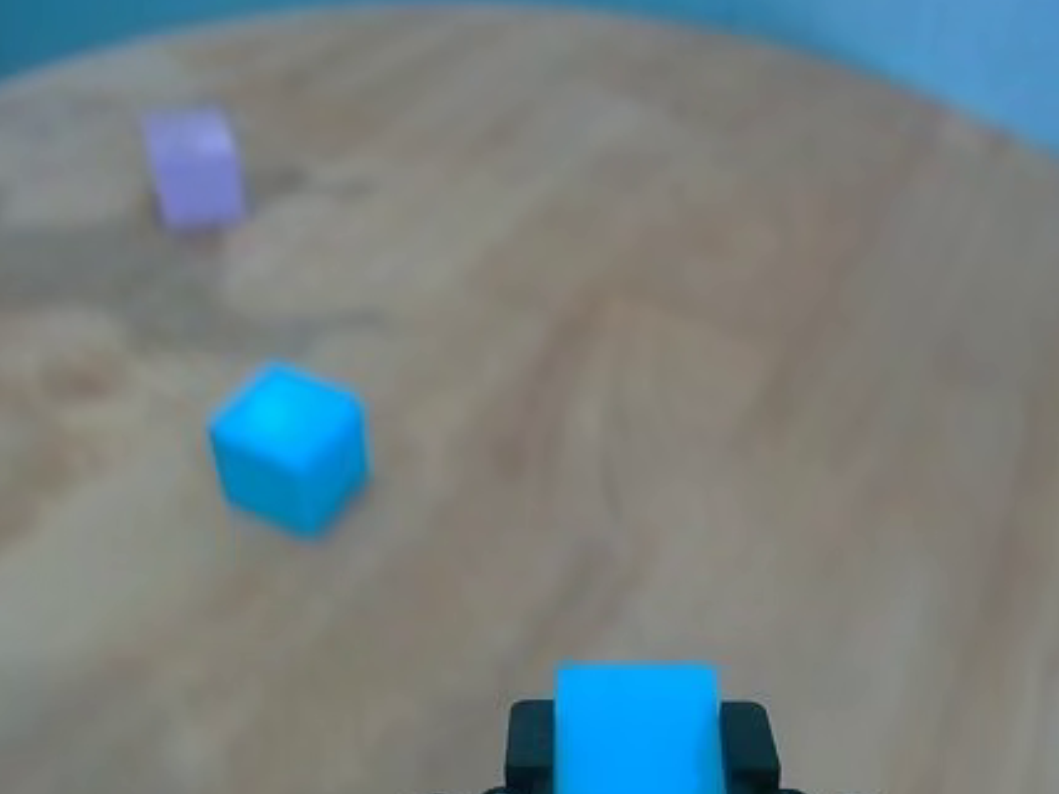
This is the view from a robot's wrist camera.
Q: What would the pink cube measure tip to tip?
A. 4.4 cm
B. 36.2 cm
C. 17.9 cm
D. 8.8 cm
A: A
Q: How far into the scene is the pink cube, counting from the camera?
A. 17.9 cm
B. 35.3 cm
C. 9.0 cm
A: B
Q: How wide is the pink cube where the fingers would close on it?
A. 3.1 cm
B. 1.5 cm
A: A
